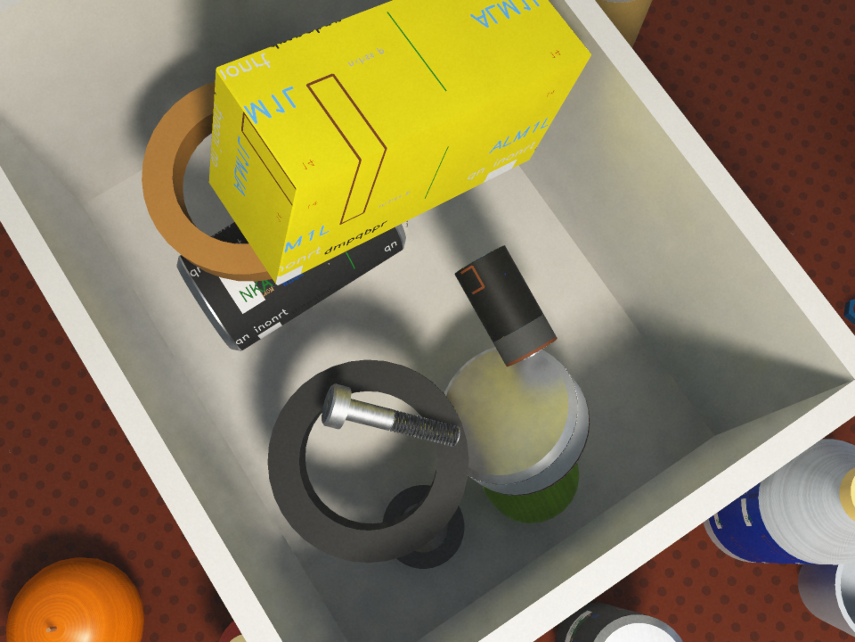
Q: What's the depth of the box at pixel (383, 119) in this frame? A rough figure will do. Spell it out.
A: Seventeen inches.
Q: Less than 50 inches from the camera: is that where the bolt at pixel (383, 418) is?
A: Yes.
Q: Estimate the distance between the camera and the can at pixel (519, 421). A rough figure will do. Spell it out.
A: Twenty-two inches.
Q: Range to the surface at (643, 46)? A rough figure will do. Spell it out.
A: Twenty-eight inches.
Q: Please estimate how far the surface at (161, 37) lies from the can at pixel (519, 421). A rough figure will do. Spell it out.
A: Twelve inches.
